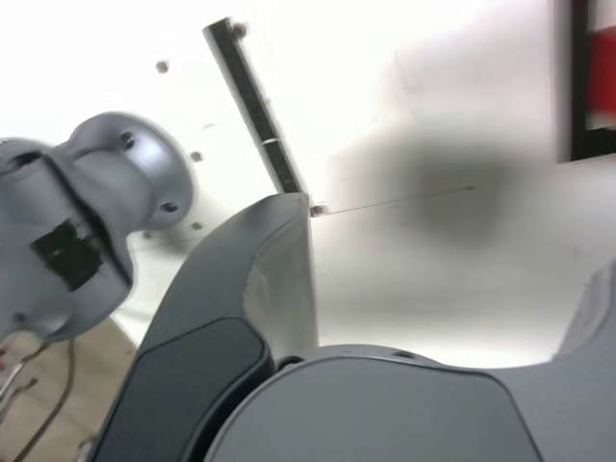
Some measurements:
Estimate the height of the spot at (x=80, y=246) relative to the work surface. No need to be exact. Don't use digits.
ten centimetres
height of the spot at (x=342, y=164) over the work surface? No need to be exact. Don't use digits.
zero centimetres
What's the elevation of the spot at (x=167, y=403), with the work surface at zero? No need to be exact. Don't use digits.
twenty-two centimetres
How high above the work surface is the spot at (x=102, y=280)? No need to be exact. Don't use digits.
ten centimetres
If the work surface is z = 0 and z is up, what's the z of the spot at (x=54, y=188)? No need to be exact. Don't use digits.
ten centimetres
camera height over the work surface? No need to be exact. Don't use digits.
twenty-four centimetres
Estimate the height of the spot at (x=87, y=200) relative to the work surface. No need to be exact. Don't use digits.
eight centimetres
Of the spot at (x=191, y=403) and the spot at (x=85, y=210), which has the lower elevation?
the spot at (x=85, y=210)
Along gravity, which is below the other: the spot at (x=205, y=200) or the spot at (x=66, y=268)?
the spot at (x=205, y=200)
